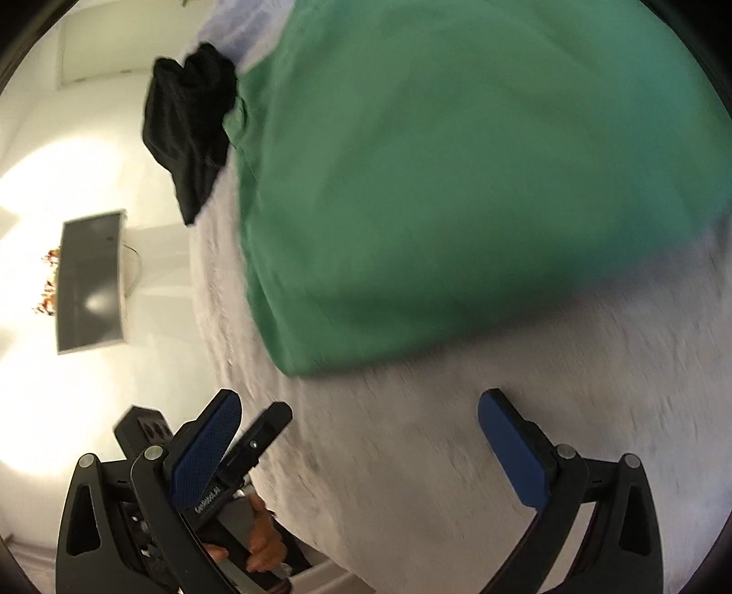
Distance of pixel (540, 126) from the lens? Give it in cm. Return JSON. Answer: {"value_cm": 5}
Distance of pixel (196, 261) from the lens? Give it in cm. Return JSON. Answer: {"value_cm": 59}
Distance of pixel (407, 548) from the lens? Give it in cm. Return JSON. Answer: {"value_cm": 14}
